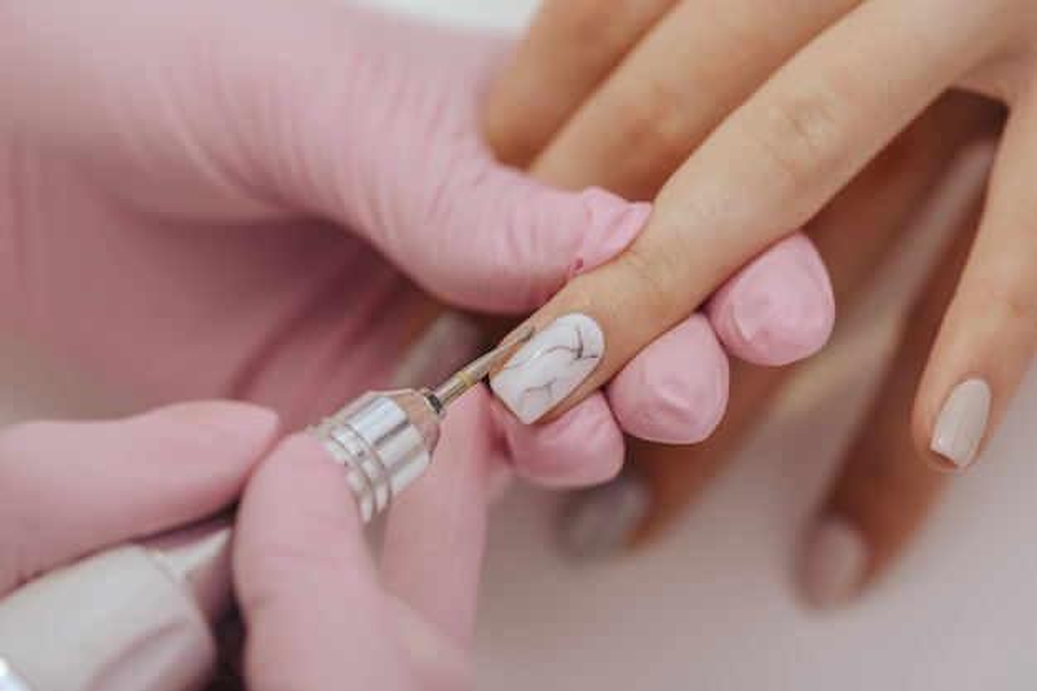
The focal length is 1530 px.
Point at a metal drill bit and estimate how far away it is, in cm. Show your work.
Pixel: (476, 372)
Edges: (433, 405), (534, 327)
Apparent size = √((534 - 433)² + (405 - 327)²) = 128 px
Actual size ≈ 1.7 cm
Depth = focal length × actual size / apparent size = 1530 × 1.7 / 128 = 20.3 cm
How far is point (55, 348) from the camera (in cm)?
28.8
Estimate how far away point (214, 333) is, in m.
0.280
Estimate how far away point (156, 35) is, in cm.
25.7
